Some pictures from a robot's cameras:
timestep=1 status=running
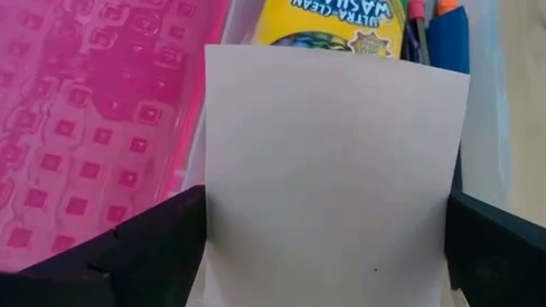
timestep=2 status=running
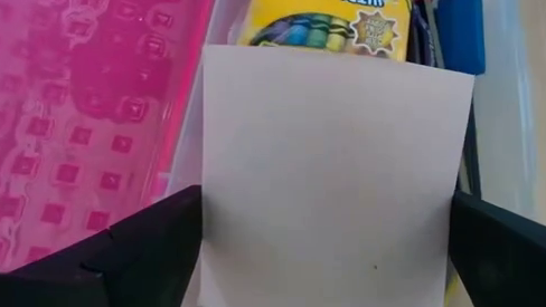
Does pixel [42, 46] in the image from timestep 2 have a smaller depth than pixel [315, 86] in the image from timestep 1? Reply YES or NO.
NO
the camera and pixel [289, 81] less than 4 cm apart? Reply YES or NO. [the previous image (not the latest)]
NO
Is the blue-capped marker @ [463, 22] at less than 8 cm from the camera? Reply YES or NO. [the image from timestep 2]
NO
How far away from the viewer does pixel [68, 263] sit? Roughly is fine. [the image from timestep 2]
about 6 cm
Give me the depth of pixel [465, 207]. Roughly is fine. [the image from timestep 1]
about 9 cm
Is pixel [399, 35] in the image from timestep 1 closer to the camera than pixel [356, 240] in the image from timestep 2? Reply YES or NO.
NO
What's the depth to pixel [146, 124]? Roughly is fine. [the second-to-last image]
about 18 cm
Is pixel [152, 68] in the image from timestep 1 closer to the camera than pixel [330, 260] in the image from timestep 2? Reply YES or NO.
NO
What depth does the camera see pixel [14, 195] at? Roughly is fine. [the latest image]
about 15 cm
